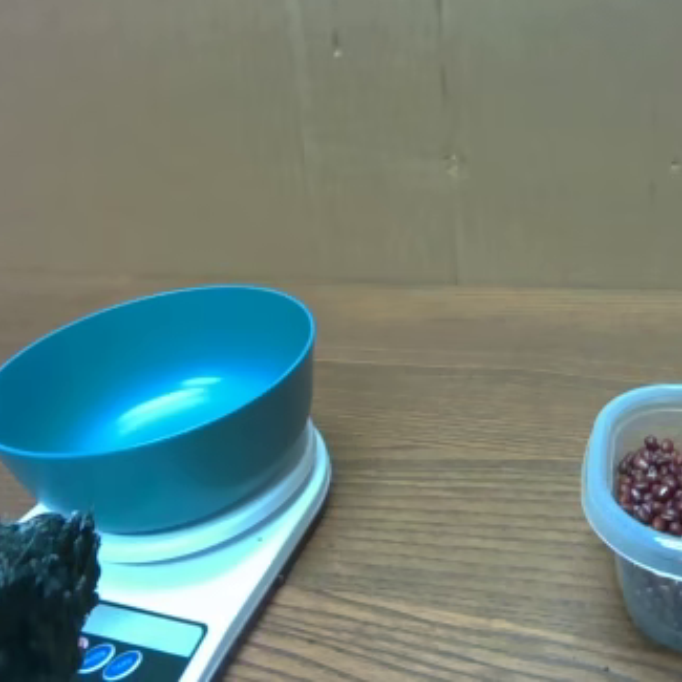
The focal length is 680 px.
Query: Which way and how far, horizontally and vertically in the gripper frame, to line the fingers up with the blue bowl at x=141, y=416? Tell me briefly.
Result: It's 7.0 inches to the left and 6.4 inches down.
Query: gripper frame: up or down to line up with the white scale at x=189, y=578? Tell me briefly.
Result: Move the gripper down.
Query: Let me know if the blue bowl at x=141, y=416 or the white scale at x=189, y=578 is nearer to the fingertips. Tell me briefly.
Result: I'd say the white scale.
